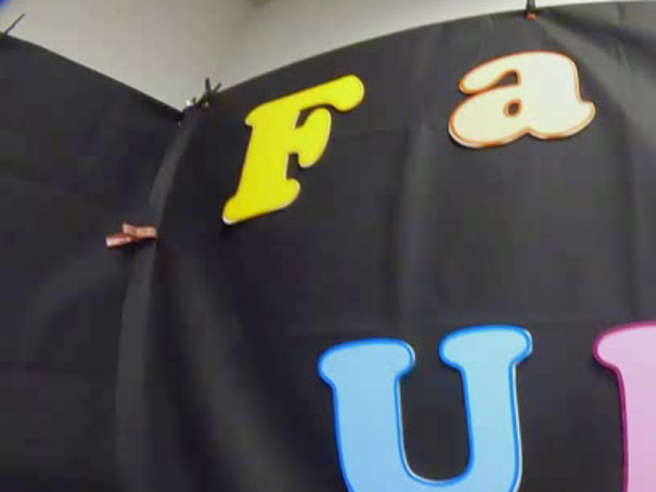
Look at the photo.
How much farther away does point (222, 213) sit than point (648, 66)? Report lengths in cm. Return JSON.
Answer: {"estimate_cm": 34.1}
what is distance of point (340, 401) to the camera
Report lengths in cm. Return JSON.
Answer: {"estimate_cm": 70.3}
Find the distance between point (648, 66) and point (426, 229). Report lengths in cm. Return JSON.
Answer: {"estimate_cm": 43.3}
Please report the distance between the lens and point (399, 230). Report lengths in cm. Return JSON.
Answer: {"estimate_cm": 73.9}
I need to know if point (426, 229) is closer than 50 cm to the camera. Return JSON.
Answer: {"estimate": false}
the depth at point (394, 332)? Report lengths in cm. Return JSON.
Answer: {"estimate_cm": 68.7}
How far off is point (177, 333) from whoever took this picture? Report lengths in cm. Return JSON.
Answer: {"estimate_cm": 91.2}
